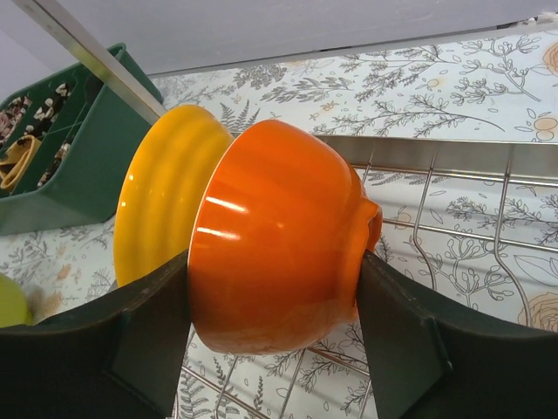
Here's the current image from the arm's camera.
the point at 250,188 observed depth: 12 cm.
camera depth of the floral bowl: Not visible.
orange bowl pixel: 279,236
straight-line distance the point at 120,349 to the yellow bowl at 161,191: 9 cm.
the point at 454,58 minus the point at 370,210 depth: 15 cm.
